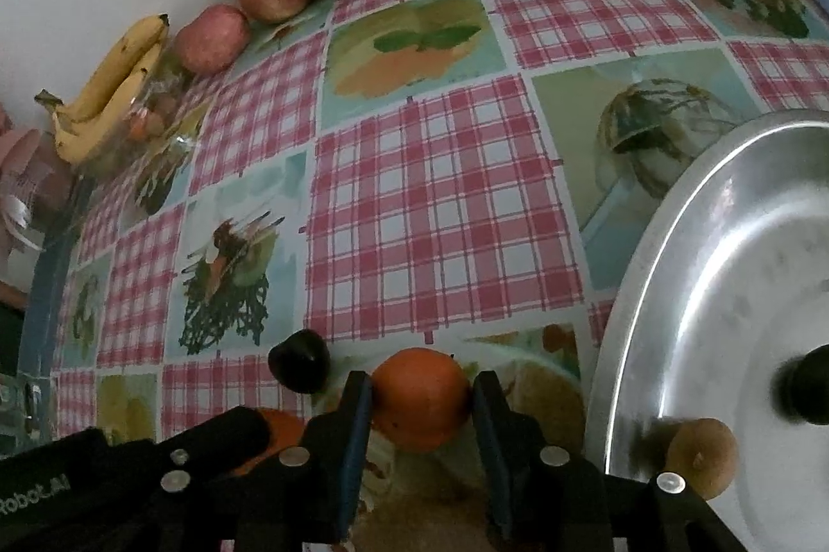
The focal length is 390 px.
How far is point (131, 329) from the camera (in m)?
0.243
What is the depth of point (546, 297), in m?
0.141
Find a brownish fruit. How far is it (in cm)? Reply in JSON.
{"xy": [702, 456], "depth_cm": 8.5}
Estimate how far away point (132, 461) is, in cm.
7.7
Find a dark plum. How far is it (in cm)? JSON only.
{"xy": [299, 359], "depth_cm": 15.0}
